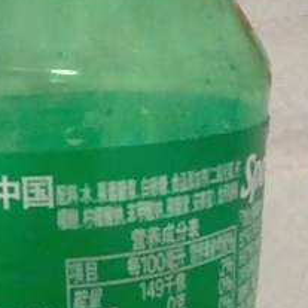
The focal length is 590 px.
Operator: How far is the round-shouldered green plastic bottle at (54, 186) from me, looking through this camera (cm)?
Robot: About 6.1 centimeters
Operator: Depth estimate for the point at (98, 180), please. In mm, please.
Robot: About 62 millimeters
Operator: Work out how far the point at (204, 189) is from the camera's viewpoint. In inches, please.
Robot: About 2.7 inches
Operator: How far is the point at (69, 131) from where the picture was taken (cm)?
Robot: About 6.2 centimeters
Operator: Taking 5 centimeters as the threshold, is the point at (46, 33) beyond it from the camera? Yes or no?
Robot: Yes
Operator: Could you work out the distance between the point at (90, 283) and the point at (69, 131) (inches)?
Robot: About 0.7 inches
